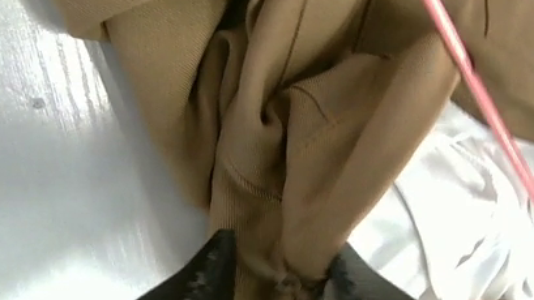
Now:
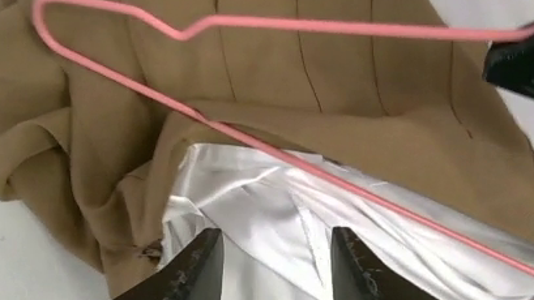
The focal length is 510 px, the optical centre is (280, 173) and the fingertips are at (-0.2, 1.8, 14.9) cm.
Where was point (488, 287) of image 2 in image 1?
[532, 289]
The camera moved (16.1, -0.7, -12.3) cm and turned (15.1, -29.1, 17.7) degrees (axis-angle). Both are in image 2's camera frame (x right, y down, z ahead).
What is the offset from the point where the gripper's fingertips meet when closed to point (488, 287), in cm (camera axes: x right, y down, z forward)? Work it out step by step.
In image 1: (532, 289)
Lens distortion: small
Without the rotation = (532, 289) rotated by (-15.1, 29.1, -17.7) degrees = (1174, 361)
Disparity in x = 1174 - 488 = 686 px
Pixels from centre = 1174 - 280 = 894 px
Depth = (focal length * move right - pixels from centre * move ahead) / disparity = (510 * 16.1 - 894 * (-12.3)) / 686 = (8211 - (-10996.2)) / 686 = 19207.2 / 686 = 28.0 cm
Right of the camera: about 11.6 cm
Down from the camera: about 6.4 cm
Offset = (right, down, depth) - fingertips = (11.6, 6.4, 28.0) - (-0.2, 1.8, 14.9) = (11.8, 4.6, 13.1) cm
Between the fingers? no
